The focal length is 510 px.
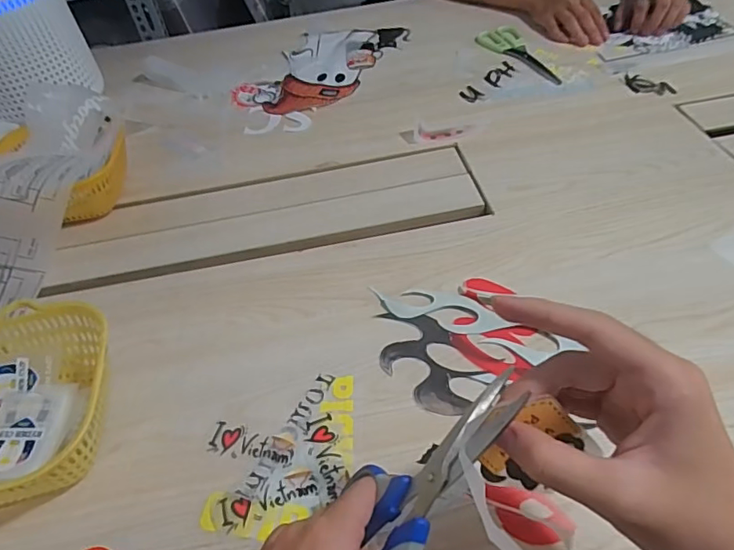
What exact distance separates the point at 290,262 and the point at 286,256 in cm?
1.1

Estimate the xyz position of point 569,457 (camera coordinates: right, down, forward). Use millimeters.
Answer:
(95, 85, 241)

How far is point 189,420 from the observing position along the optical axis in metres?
0.439

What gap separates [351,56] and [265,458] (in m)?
0.744

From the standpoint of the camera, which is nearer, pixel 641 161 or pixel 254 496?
pixel 254 496

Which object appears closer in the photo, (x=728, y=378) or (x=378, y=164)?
(x=728, y=378)

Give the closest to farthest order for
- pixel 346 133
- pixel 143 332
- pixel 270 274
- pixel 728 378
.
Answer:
1. pixel 728 378
2. pixel 143 332
3. pixel 270 274
4. pixel 346 133

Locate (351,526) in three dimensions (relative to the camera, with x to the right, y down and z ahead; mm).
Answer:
(-9, 138, 283)

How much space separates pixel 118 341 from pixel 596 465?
16.84 inches

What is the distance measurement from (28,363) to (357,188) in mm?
394

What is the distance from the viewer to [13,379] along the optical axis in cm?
45.3

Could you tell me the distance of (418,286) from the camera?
0.524 m

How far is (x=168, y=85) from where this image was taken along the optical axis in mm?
901

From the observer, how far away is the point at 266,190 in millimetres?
661

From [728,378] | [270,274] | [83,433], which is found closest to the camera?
[83,433]

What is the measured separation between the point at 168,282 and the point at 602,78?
688 mm

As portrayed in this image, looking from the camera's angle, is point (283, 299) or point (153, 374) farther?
point (283, 299)

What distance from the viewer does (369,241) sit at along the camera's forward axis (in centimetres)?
57.6

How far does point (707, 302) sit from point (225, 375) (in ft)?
1.494

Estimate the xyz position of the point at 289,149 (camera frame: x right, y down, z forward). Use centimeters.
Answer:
(-11.1, -17.9, 73.0)

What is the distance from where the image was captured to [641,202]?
59.3cm

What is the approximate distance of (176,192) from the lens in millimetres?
693

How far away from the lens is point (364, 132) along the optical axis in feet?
2.432
